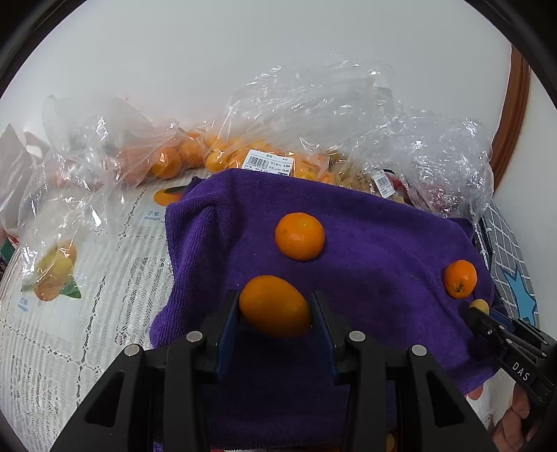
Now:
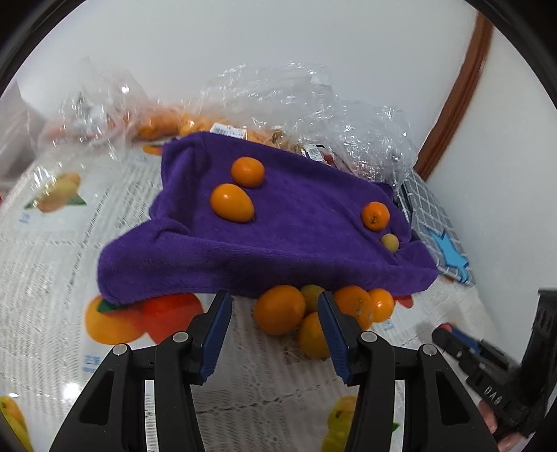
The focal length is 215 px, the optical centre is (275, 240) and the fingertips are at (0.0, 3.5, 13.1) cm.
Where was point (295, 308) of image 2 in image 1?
out of view
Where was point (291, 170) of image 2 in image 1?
[357, 216]
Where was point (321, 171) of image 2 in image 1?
[395, 214]
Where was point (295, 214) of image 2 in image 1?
[366, 301]
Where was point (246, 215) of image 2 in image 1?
[296, 324]
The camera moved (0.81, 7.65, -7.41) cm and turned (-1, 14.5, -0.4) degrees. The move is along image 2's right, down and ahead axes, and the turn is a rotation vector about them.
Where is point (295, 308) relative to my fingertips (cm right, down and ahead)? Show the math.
In image 1: out of view, so can't triangulate
Depth ≈ 13.2 cm
Right of the camera = (x - centre x) · depth / focal length = (295 - 275) · 13.2 / 215 = 1.2 cm
Down from the camera = (y - centre y) · depth / focal length = (308 - 240) · 13.2 / 215 = 4.2 cm
Offset = (right, down, depth) - fingertips = (1.2, 4.2, 13.2) - (0.0, 3.5, 13.1) = (1.2, 0.7, 0.1) cm
Between the fingers? yes
